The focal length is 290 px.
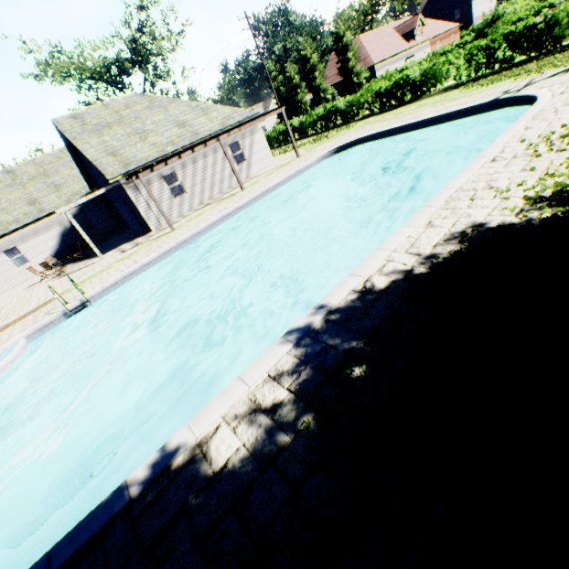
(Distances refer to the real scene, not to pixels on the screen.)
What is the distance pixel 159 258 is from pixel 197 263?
1.65 m

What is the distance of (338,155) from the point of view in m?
17.0

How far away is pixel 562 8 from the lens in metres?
13.9

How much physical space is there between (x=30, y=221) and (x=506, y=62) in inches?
1273

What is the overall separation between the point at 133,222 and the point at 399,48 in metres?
47.5

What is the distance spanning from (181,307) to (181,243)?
2813 millimetres

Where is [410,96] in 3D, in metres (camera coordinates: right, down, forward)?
(9.11, -13.61, 21.08)

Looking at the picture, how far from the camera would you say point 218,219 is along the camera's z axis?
1367 centimetres

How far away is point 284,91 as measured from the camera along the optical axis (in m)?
49.7

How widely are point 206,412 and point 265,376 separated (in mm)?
860

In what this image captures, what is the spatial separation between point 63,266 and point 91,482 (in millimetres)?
18453

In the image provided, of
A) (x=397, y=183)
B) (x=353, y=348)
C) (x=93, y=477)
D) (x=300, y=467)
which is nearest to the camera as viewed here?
(x=300, y=467)

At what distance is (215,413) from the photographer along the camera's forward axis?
3.64 meters

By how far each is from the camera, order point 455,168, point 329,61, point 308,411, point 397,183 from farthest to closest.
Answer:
point 329,61
point 397,183
point 455,168
point 308,411

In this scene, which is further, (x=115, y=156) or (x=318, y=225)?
(x=115, y=156)

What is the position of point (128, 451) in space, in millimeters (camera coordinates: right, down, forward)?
(-3544, 3794, 6683)

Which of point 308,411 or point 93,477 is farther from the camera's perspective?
point 93,477

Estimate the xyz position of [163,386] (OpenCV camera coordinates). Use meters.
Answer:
(-3.43, 2.88, 8.30)

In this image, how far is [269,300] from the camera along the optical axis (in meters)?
10.4

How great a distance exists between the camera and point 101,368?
9.45 meters

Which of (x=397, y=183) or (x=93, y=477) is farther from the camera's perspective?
(x=397, y=183)

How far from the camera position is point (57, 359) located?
30.5ft

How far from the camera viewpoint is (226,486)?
2873 mm
